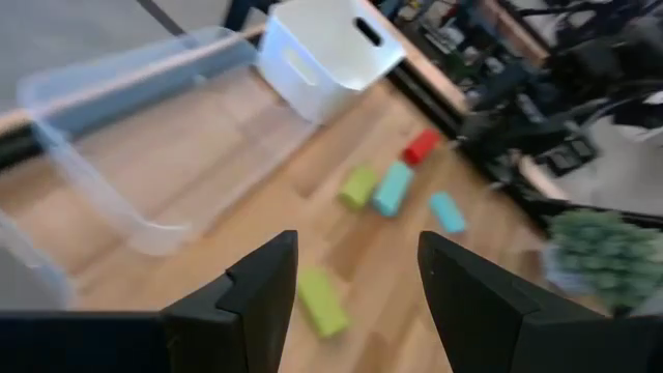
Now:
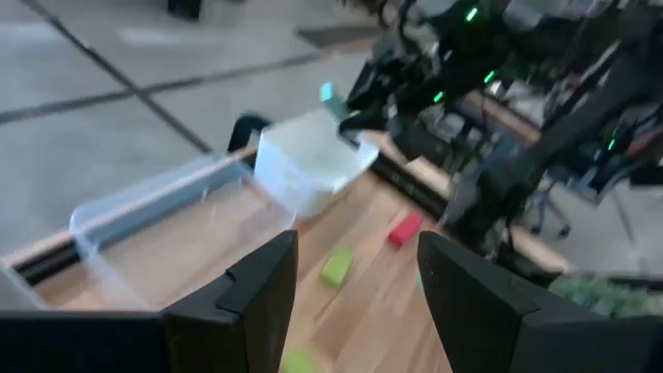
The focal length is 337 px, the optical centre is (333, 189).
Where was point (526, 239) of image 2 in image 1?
[533, 168]
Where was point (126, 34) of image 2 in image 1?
out of view
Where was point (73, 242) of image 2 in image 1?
[31, 128]
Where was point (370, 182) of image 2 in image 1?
[385, 86]
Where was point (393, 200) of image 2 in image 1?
[408, 110]
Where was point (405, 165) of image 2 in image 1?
[423, 72]
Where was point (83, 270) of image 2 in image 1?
[49, 166]
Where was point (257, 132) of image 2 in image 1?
[259, 9]
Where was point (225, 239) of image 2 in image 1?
[227, 140]
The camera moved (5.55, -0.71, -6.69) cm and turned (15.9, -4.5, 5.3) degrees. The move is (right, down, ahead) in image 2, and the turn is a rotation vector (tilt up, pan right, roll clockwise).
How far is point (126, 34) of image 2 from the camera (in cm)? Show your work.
Match in image 1: out of view, so can't triangulate
Depth by eye ≈ 223.8 cm
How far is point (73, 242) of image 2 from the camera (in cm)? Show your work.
Match in image 1: (31, 128)
Lens distortion: small
Without the rotation = (31, 128) rotated by (-15.9, 4.5, -5.3) degrees = (76, 248)
Shift in y = 248 - 242 = 6 px, too small to triangulate
Depth by eye ≈ 34.0 cm
